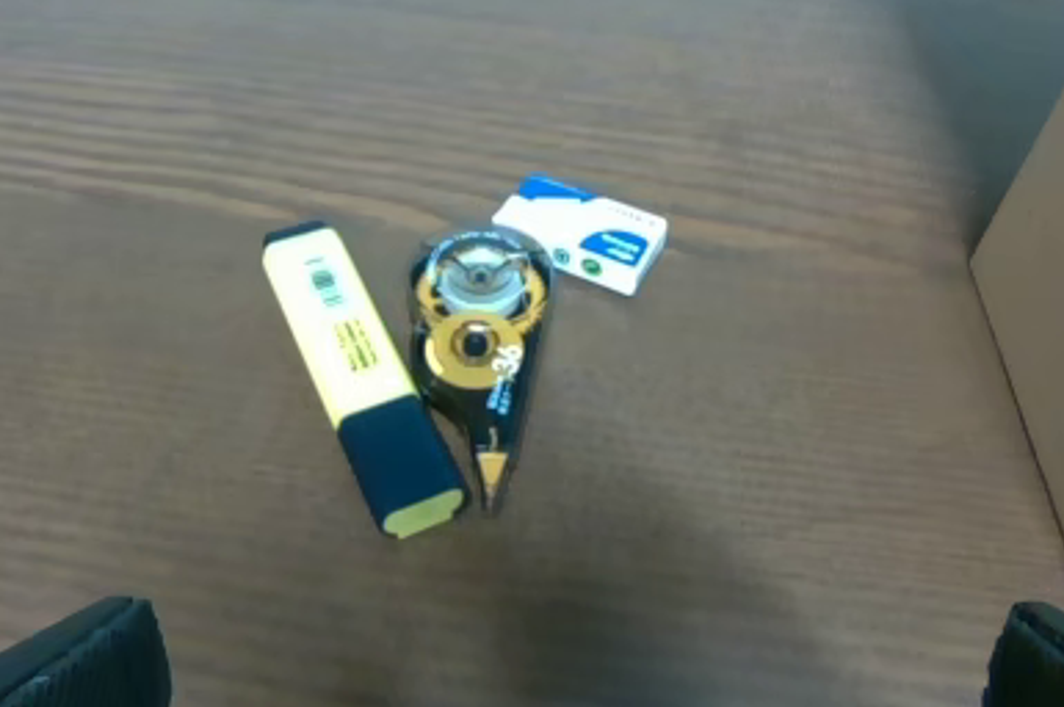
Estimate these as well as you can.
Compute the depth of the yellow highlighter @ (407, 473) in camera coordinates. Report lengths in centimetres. 23.5
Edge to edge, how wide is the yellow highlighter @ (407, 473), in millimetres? 24
